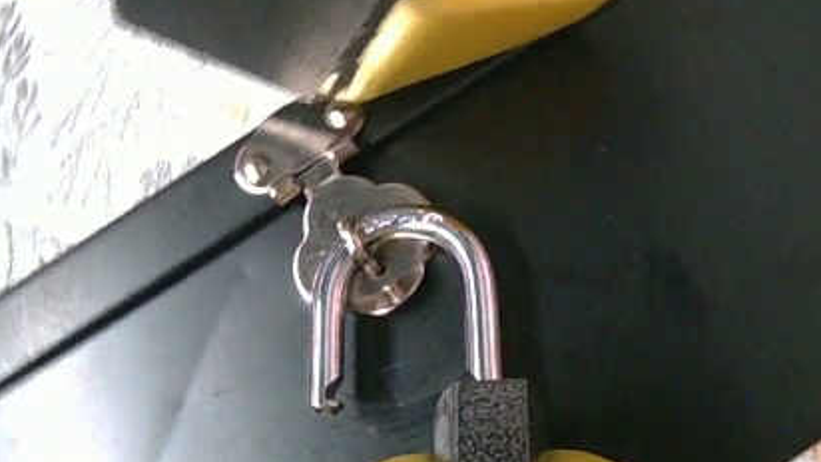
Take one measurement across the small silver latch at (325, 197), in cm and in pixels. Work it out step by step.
True span ≈ 3.6 cm
Edge pixels: (267, 121), (405, 300)
Span in pixels = √((405 − 267)² + (300 − 121)²) = 226 px
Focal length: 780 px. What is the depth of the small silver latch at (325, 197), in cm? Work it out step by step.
Distance from the camera = focal length × true span / span in pixels = 780 × 3.6 / 226 = 12.4 cm
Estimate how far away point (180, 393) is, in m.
0.117
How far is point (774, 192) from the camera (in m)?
0.111
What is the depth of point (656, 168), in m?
0.115
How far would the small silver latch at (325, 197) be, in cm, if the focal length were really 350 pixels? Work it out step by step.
Distance from the camera = focal length × true span / span in pixels = 350 × 3.6 / 226 = 5.6 cm
